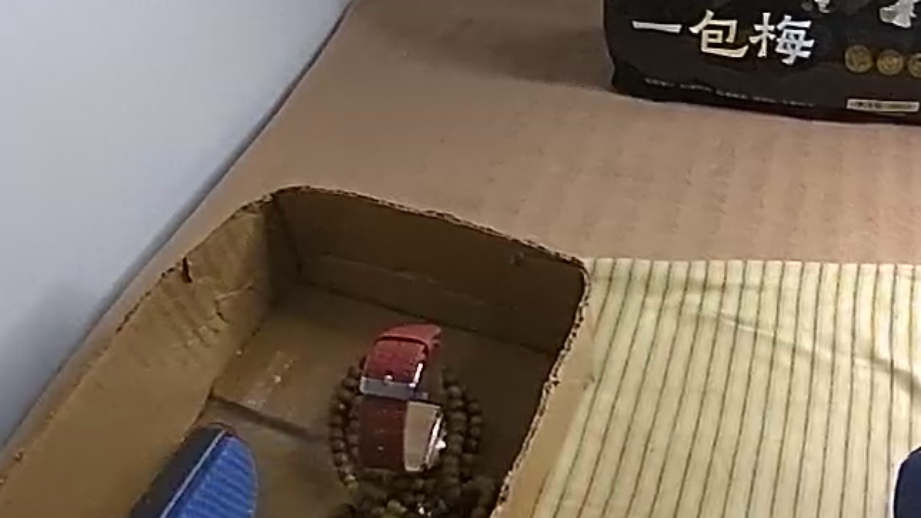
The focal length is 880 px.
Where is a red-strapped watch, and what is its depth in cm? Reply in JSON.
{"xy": [400, 414], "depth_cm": 30.0}
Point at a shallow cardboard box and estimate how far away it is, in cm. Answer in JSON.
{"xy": [249, 324], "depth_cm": 39.3}
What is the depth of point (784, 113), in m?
0.542
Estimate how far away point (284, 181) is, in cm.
50.6
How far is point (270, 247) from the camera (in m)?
0.400
